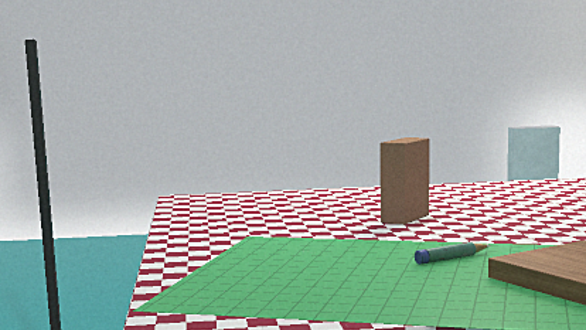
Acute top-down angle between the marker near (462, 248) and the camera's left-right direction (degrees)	29
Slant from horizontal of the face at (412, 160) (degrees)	90
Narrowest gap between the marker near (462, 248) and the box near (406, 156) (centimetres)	16.8
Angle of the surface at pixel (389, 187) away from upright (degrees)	0
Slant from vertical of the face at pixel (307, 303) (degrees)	90
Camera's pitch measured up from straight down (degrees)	83
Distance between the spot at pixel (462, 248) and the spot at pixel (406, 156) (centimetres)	20.2
